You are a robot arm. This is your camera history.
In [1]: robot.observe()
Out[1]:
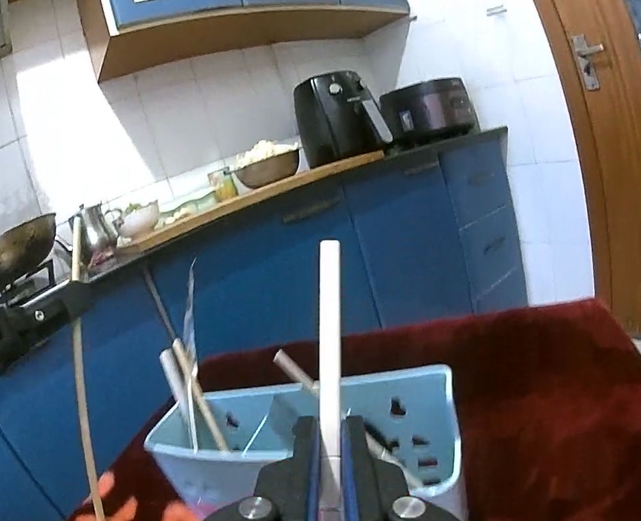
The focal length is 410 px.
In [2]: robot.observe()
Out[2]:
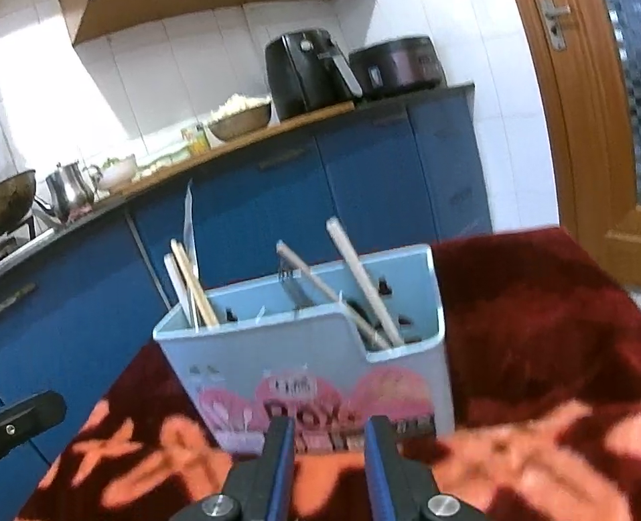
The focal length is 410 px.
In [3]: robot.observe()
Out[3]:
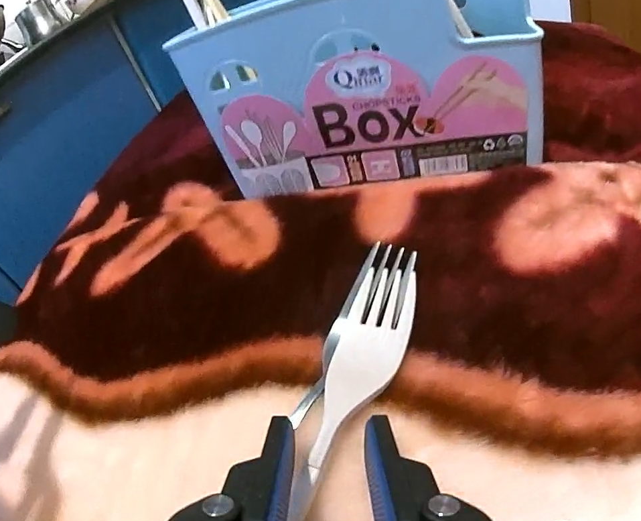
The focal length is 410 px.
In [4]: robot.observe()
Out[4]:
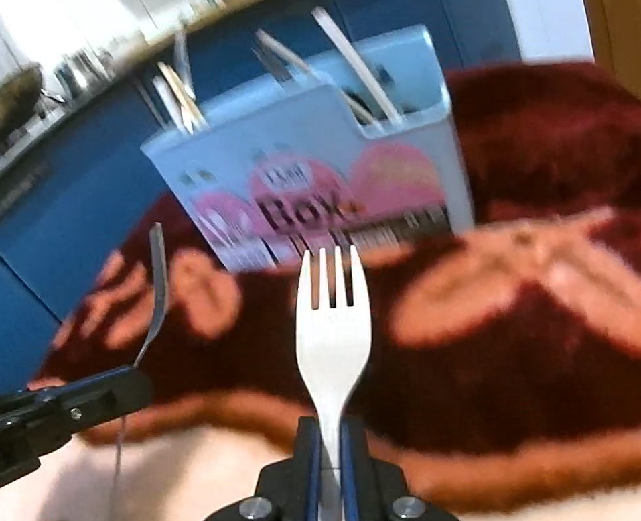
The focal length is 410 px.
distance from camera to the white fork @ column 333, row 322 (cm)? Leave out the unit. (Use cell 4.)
13.7

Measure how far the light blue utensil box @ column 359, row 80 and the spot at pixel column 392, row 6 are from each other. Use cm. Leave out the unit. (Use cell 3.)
4.1

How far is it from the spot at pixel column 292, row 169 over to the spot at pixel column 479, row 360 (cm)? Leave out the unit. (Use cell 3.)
15.0

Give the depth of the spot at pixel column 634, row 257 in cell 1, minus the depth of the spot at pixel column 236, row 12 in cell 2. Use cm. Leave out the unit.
-22.4

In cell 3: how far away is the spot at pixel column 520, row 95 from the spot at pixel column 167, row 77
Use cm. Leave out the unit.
62.3

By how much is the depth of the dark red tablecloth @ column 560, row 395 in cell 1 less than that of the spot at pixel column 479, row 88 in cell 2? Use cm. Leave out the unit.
104.4

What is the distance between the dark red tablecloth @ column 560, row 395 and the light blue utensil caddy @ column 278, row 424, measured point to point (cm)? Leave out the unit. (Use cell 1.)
23.1

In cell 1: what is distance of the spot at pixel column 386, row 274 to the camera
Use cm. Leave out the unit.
100.8

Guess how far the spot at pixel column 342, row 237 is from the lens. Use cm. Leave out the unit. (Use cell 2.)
26.9

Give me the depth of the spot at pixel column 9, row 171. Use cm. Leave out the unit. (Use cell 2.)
89.3

